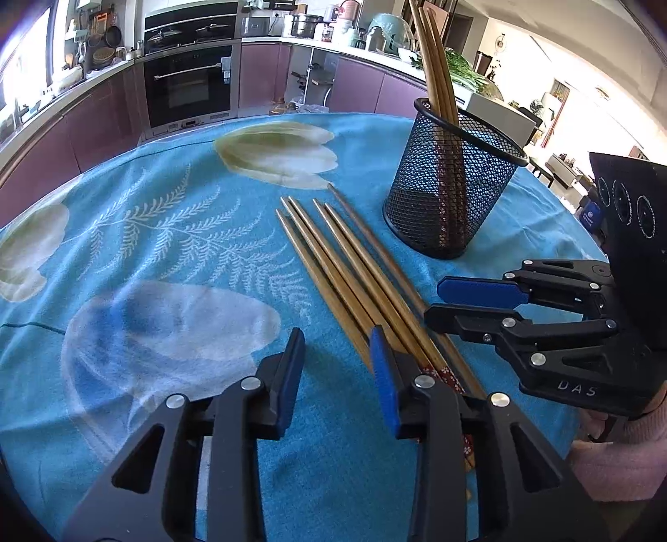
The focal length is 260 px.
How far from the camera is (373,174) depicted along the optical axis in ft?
0.816

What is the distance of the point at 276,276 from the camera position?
0.508 feet

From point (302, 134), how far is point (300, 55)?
6.012 ft

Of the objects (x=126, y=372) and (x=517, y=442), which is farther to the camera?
(x=126, y=372)

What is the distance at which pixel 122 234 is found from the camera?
0.473ft

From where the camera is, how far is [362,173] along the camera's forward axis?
0.245 m

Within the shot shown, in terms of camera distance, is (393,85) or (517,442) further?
(393,85)

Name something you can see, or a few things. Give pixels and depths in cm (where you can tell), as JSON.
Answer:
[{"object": "pink sleeve", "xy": [617, 459]}, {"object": "black mesh cup", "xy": [450, 188]}, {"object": "blue flowered tablecloth", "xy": [167, 234], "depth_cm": 15.5}, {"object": "built-in oven", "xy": [188, 88], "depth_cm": 148.8}]

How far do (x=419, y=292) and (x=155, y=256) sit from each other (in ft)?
0.596

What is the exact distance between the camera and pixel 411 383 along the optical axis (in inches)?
3.00

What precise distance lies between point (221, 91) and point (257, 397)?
2473 millimetres

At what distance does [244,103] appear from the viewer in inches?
74.51

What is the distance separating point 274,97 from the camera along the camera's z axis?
198.9 cm

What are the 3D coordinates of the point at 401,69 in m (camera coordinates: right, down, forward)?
(0.247, -0.752, 0.723)

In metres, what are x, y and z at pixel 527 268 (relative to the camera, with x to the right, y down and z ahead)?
(0.136, -0.001, 0.145)

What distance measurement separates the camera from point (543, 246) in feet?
0.786

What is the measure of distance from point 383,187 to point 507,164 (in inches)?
5.13

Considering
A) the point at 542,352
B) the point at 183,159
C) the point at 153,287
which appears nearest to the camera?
the point at 542,352
